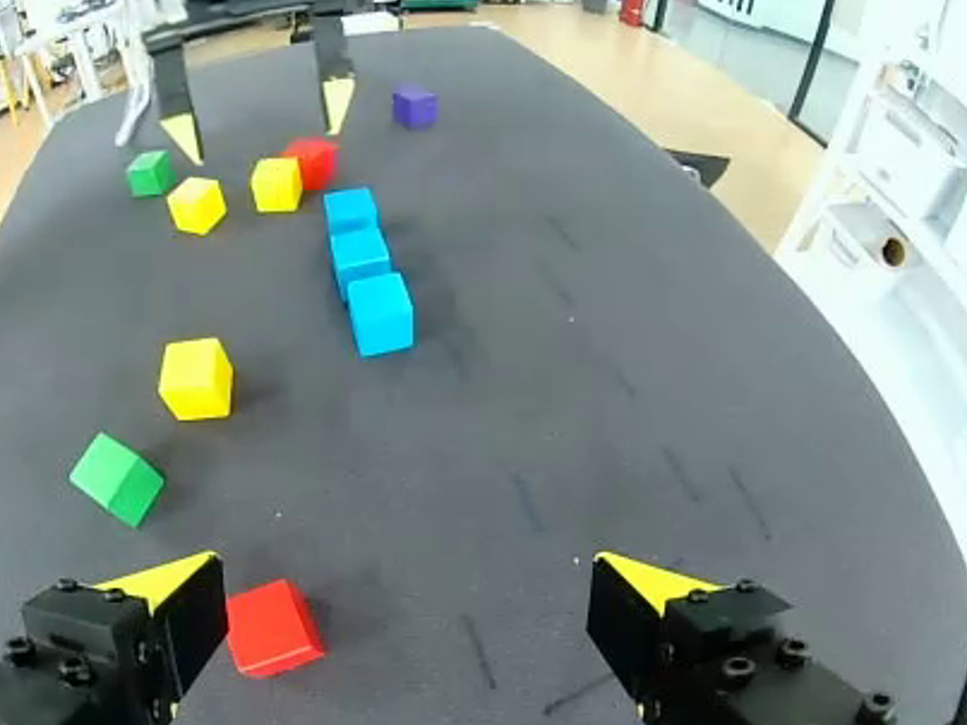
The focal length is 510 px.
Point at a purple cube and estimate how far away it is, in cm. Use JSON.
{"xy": [413, 102], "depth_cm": 41.1}
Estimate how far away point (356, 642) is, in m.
0.191
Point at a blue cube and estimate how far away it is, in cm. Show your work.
Pixel: (380, 306)
Endpoints: (372, 276), (391, 351)
Span in pixels = sqrt((391 - 372)^2 + (351 - 276)^2) = 77 px
Real span: about 4.1 cm
Depth = focal length * real span / span in pixels = 510 * 4.1 / 77 = 27.2 cm
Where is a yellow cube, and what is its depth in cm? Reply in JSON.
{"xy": [195, 370], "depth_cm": 23.3}
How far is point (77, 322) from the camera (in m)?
0.292
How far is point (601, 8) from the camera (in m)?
3.553
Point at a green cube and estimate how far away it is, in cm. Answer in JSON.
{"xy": [109, 474], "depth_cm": 19.8}
